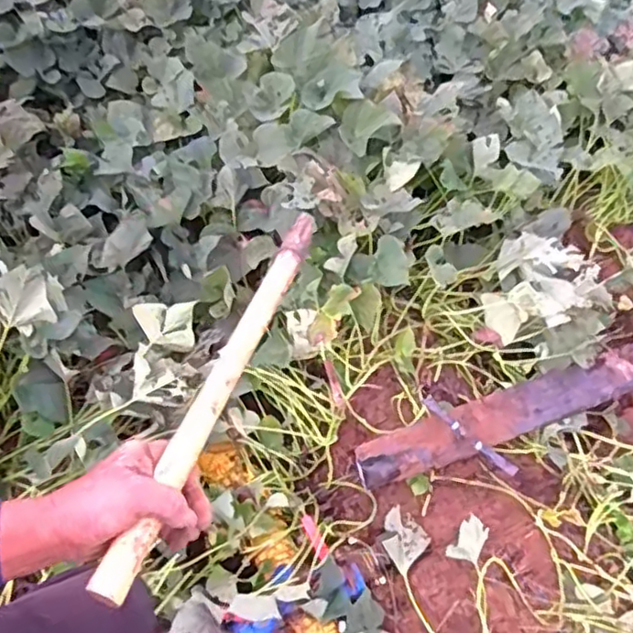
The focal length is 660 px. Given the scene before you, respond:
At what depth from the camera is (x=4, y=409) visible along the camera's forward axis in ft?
4.24

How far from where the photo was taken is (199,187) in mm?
1480

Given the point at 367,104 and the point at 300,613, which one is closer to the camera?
the point at 300,613

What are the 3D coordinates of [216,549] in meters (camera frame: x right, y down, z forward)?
(-0.204, 0.474, 1.346)

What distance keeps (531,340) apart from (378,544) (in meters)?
0.59

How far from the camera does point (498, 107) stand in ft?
5.87

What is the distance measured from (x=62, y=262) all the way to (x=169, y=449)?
87.8cm

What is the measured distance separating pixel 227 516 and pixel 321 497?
261 millimetres

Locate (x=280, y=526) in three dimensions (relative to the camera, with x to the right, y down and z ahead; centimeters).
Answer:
(-7.8, 45.3, 142.8)

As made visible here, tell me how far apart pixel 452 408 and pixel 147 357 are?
0.68m

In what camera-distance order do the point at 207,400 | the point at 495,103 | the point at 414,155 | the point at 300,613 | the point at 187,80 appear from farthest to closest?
the point at 495,103 → the point at 187,80 → the point at 414,155 → the point at 300,613 → the point at 207,400

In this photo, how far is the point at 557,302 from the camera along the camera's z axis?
142.2cm

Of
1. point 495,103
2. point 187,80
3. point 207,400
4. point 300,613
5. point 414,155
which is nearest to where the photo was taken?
point 207,400

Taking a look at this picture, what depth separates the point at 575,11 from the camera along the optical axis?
1.86 m

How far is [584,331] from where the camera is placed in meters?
1.62

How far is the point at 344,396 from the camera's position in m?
1.49

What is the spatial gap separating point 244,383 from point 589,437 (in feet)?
2.75

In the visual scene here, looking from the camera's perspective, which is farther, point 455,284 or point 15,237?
point 455,284

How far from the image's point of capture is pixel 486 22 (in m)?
1.86

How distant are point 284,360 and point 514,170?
703 mm

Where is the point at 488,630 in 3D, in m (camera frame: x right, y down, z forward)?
(0.332, 0.607, 1.283)

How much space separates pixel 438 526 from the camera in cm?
149.4

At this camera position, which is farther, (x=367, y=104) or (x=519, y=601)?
(x=367, y=104)
